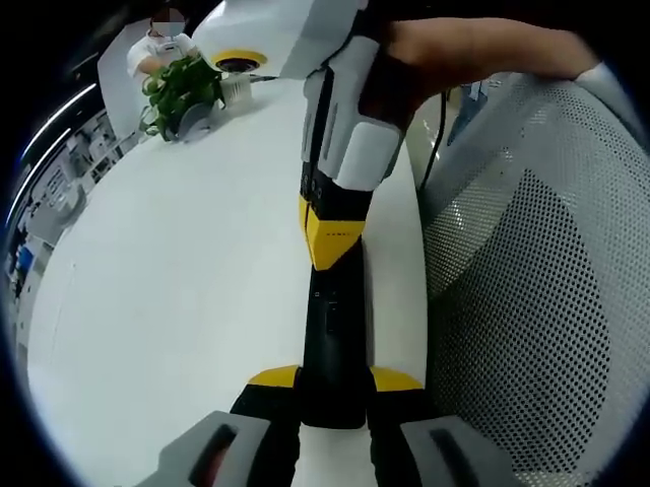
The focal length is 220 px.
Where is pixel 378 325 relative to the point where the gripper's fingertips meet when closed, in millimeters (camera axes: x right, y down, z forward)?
(31, -8, 13)

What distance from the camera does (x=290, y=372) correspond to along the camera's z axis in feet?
0.300

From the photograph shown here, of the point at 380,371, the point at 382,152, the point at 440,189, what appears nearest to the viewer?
the point at 382,152

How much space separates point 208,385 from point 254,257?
10.8 centimetres

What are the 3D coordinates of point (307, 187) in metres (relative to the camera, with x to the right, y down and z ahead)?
(-0.017, -0.046, 0.127)

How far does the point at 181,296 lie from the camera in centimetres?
14.8

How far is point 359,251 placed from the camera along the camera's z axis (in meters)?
0.163

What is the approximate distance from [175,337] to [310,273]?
0.407ft

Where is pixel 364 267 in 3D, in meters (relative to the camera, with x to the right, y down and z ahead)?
(0.022, 0.005, 0.162)

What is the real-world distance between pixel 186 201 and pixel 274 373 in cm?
24.6

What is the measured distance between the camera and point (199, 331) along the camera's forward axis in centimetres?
13.3

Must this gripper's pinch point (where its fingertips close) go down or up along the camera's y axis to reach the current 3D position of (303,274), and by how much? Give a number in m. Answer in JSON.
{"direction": "up", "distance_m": 0.040}

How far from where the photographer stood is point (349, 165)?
3.14 inches

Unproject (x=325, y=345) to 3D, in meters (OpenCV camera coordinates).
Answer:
(-0.006, 0.050, 0.120)

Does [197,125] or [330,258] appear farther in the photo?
[197,125]

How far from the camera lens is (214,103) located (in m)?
0.398

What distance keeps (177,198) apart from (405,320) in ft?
1.009

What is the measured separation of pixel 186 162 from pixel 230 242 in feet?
0.858

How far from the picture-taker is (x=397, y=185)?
221mm

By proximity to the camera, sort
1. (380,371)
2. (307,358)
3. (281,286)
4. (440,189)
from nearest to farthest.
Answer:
(380,371) < (307,358) < (281,286) < (440,189)

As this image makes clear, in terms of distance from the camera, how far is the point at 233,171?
0.816 feet

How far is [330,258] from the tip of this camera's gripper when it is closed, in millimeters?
53

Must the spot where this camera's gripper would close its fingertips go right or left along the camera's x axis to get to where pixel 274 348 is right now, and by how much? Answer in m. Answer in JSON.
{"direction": "left", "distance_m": 0.037}

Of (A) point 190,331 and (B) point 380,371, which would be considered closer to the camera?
(B) point 380,371

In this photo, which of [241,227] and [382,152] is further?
[241,227]

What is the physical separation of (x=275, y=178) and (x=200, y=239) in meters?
0.111

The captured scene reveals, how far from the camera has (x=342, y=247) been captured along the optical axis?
0.406 feet
